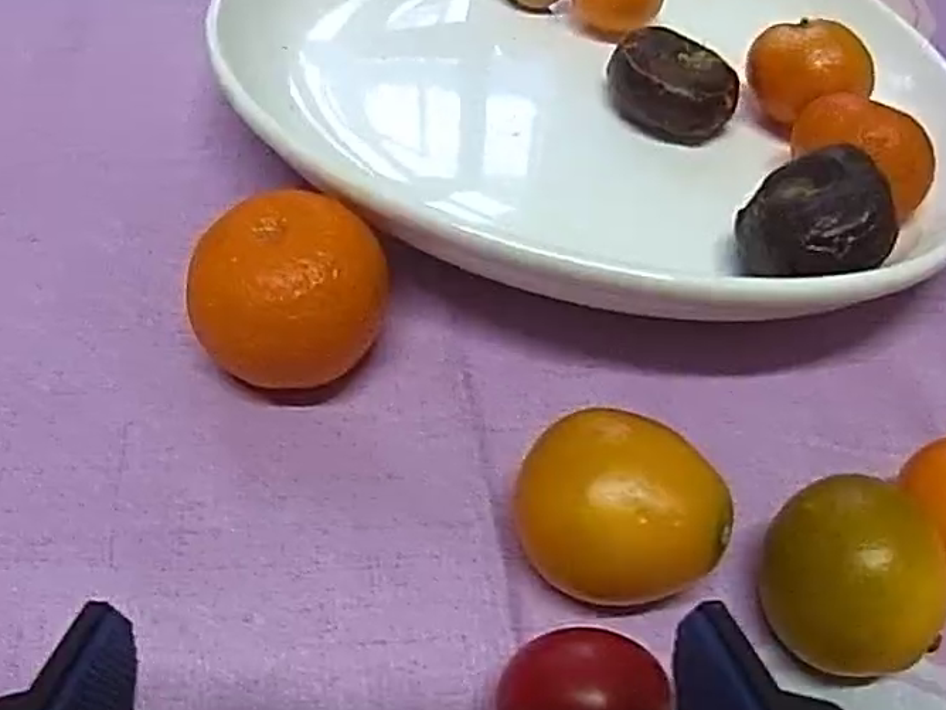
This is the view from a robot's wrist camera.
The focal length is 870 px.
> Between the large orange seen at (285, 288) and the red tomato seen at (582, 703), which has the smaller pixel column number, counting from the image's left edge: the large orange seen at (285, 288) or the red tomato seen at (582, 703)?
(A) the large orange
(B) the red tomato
A
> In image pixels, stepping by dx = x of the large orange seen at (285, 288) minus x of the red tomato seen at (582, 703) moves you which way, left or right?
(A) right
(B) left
B
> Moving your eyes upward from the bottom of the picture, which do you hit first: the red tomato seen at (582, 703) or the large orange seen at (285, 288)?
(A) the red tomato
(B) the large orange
A
